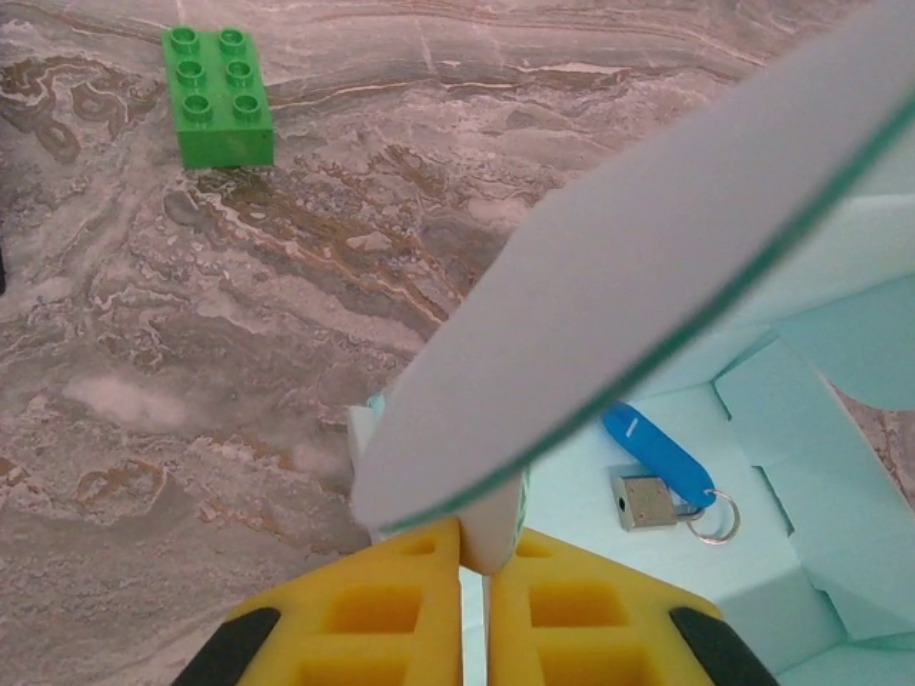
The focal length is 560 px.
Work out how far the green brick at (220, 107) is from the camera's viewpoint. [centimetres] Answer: 19.5 centimetres.
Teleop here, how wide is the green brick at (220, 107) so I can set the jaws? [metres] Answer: 0.031 metres.
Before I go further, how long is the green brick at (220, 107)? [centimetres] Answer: 5.1 centimetres.
